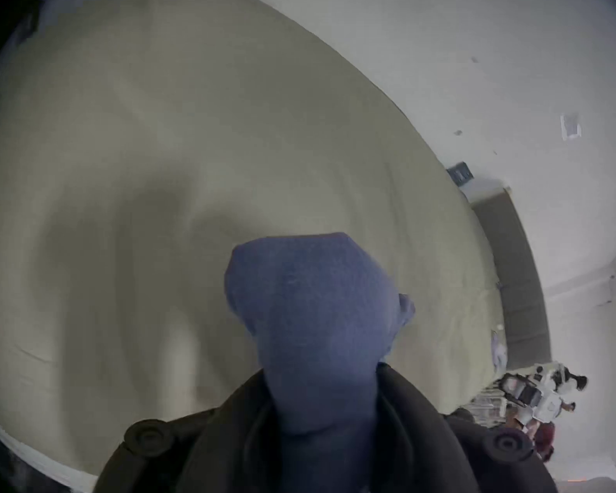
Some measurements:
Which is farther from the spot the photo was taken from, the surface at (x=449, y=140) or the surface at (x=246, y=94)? The surface at (x=449, y=140) sits farther back.
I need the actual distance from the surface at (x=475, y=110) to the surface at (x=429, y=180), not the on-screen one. 68.2 centimeters
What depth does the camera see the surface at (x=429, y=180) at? Around 60.5 centimeters.
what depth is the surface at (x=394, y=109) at Approximately 79.0 centimeters.
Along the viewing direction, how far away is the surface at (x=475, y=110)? Around 75.6 centimeters.
